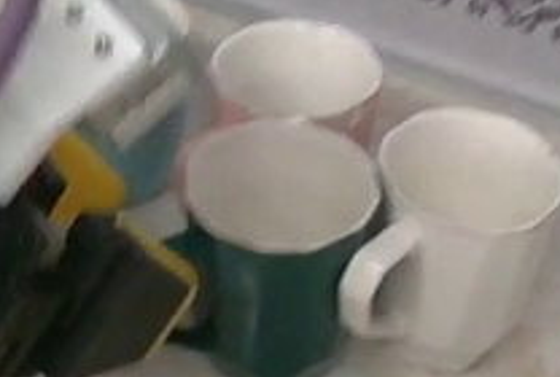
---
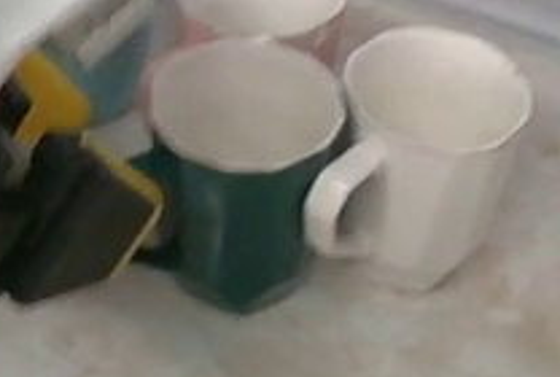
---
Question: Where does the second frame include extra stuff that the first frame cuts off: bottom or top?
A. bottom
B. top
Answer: A

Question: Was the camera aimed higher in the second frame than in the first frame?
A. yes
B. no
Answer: B

